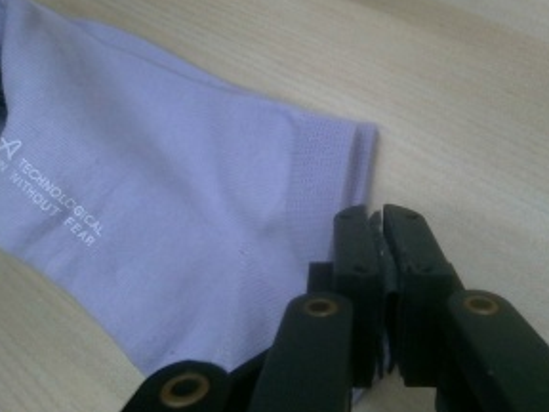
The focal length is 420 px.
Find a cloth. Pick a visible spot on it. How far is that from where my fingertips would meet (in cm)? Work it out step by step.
Where the fingertips would meet: at (369, 235), depth ≈ 11.2 cm
Cloth: at (164, 187), depth ≈ 13.9 cm
Forward = object depth - fingertip depth = 13.9 - 11.2 = 2.7 cm
Right of the fingertips ≈ -6.6 cm
Down from the fingertips ≈ -1.4 cm
Distance = √(forward² + right² + down²) = √(2.7² + (-6.6)² + (-1.4)²) = 7.3 cm
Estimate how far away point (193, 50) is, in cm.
15.3
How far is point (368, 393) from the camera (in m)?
0.111
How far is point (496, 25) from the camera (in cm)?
13.0
